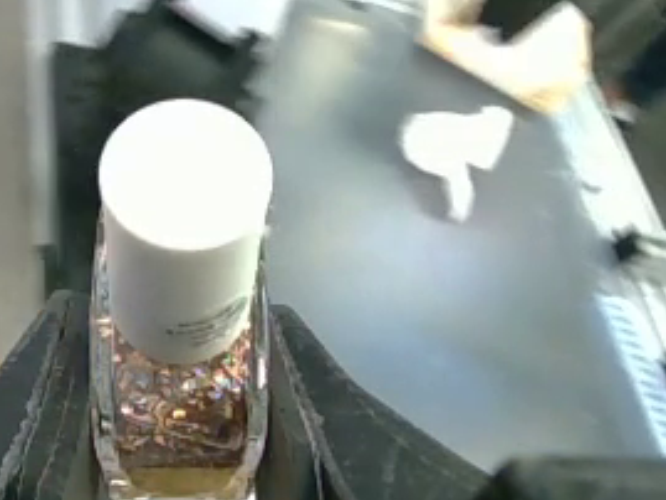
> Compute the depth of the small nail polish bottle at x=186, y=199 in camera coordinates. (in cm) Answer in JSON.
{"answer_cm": 8.5}
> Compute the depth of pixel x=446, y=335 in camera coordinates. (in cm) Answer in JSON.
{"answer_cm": 68.2}
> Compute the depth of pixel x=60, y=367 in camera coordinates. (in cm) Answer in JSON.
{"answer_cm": 11.0}
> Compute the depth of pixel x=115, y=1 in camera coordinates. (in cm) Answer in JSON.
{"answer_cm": 68.0}
